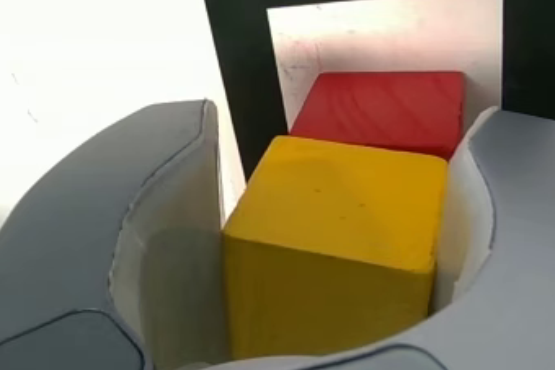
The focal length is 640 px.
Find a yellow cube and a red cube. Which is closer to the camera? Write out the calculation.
Yellow cube: pixel (328, 237), depth ≈ 11.8 cm
Red cube: pixel (402, 111), depth ≈ 15.7 cm
Compare the depths: 11.8 < 15.7
Closer: yellow cube
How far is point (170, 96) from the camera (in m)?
0.207
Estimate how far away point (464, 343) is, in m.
0.063
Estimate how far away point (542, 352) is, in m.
0.062
